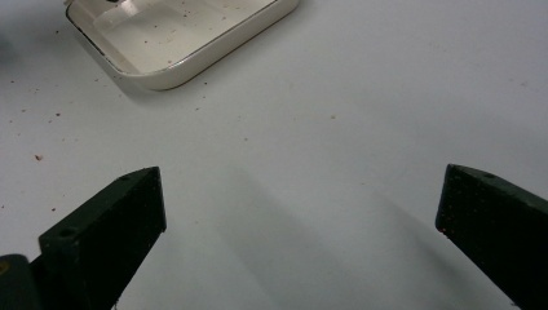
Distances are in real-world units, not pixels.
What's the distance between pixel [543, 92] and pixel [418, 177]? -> The real-world distance between pixel [543, 92] and pixel [418, 177] is approximately 3.2 in.
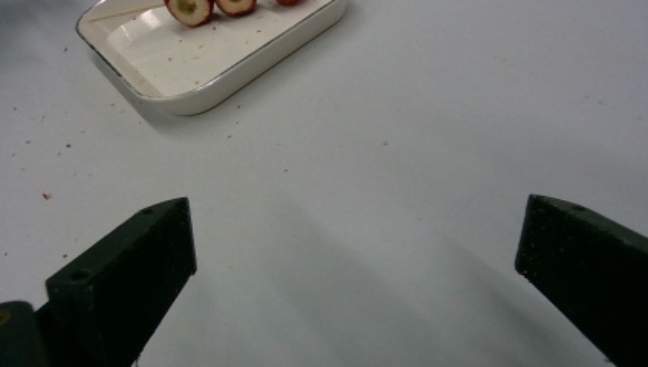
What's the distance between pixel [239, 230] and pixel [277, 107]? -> The real-world distance between pixel [239, 230] and pixel [277, 107] is approximately 2.8 in.
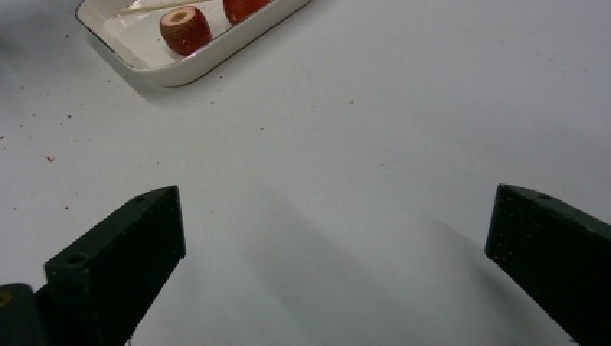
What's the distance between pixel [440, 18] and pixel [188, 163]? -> The real-world distance between pixel [440, 18] and pixel [188, 163] is approximately 6.4 in.
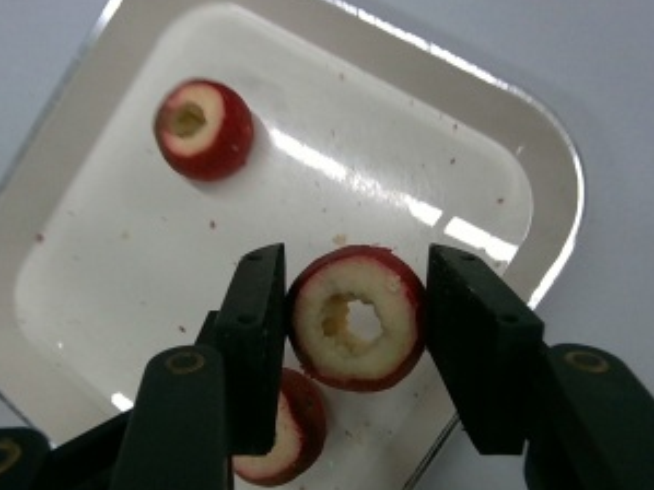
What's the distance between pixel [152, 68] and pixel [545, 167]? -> The real-world distance between pixel [152, 68] and pixel [545, 167] is approximately 5.1 in.
